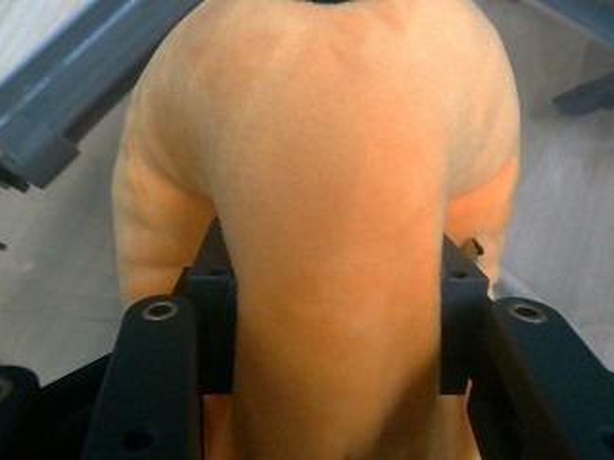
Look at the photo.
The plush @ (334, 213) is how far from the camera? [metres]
0.071 m

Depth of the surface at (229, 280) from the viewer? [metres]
0.079 m

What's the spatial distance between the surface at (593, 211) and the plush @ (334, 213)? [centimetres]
21.6 cm

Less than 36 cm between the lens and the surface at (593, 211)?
Yes

